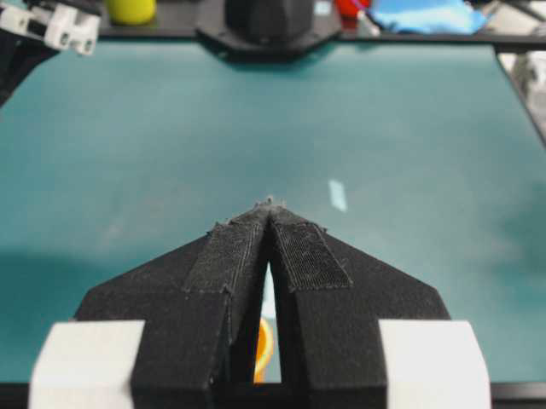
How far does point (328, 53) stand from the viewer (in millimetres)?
760

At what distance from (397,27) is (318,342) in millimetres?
823

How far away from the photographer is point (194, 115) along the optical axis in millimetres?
631

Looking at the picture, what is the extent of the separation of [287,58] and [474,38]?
288mm

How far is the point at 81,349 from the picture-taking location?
6.2 centimetres

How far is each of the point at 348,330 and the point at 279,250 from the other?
0.106 ft

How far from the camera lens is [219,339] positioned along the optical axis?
65 mm

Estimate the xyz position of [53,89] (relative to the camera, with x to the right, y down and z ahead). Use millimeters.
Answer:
(-256, -137, 661)

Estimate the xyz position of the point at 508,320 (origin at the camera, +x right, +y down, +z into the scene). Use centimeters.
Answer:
(19.4, 9.5, 42.8)

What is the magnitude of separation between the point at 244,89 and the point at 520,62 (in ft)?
1.457

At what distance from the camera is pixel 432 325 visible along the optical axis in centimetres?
6.5

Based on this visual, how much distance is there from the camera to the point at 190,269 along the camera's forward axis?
0.263 feet

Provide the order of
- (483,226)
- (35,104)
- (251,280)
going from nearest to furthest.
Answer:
(251,280) → (483,226) → (35,104)

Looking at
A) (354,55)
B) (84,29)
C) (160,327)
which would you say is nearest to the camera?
(160,327)

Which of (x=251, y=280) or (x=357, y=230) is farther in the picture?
(x=357, y=230)

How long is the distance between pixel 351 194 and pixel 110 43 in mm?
439

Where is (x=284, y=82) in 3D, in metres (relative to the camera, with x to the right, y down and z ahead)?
(0.027, -0.152, 0.695)

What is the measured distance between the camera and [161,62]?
0.726 m

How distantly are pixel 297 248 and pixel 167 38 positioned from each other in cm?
73.5

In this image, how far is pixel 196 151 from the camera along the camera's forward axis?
57.5cm

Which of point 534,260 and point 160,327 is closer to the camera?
point 160,327

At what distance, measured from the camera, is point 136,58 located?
28.87 inches

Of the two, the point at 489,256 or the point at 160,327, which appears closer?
the point at 160,327
